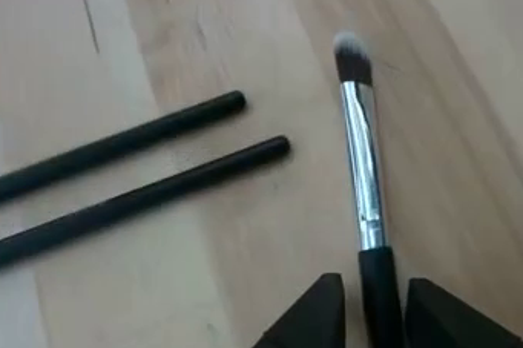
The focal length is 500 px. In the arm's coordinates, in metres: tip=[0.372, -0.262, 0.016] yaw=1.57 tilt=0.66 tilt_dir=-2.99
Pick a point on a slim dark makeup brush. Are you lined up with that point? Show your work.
Slim dark makeup brush: pixel (361, 146)
Spot straight below the gripper: (383, 298)
Offset right in the picture ≈ -0.004 m
Offset up in the picture ≈ 0.036 m
Picture right, in the arm's axes = (cos(yaw), sin(yaw)) = (cos(1.57), sin(1.57)) = (0.001, 1.000)
Picture up, in the arm's axes = (-sin(yaw), cos(yaw)) = (-1.000, 0.001)
Move = offset right × picture right + offset up × picture up = -0.004 × (0.001, 1.000) + 0.036 × (-1.000, 0.001) = (-0.036, -0.004) m
Target = tip + move = (0.372, -0.262) + (-0.036, -0.004) = (0.336, -0.266) m
Length of the move = √((-0.036)² + (-0.004)²) = 0.036 m
Lined up (within 0.02 m)? 0.036 ≥ 0.02, so no
